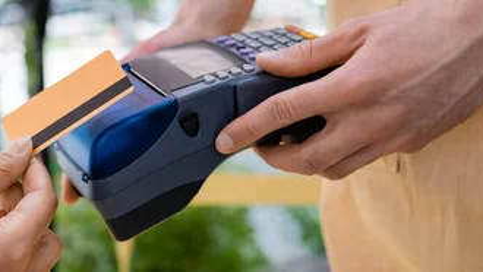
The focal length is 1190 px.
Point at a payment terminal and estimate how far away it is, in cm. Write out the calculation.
Location: (176, 126)
Endpoints: (85, 196), (299, 29)
Apparent size = sqrt((299 - 85)^2 + (196 - 29)^2) = 271 px
Physical size: about 17.0 cm
Distance from the camera = focal length * physical size / apparent size = 1190 * 17.0 / 271 = 74.6 cm
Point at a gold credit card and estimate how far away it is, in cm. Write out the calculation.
Location: (69, 103)
Endpoints: (9, 138), (123, 70)
Apparent size = sqrt((123 - 9)^2 + (138 - 70)^2) = 133 px
Physical size: about 8.1 cm
Distance from the camera = focal length * physical size / apparent size = 1190 * 8.1 / 133 = 72.5 cm
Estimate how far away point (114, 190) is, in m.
0.734
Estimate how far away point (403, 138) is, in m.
0.739
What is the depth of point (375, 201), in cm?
88.2
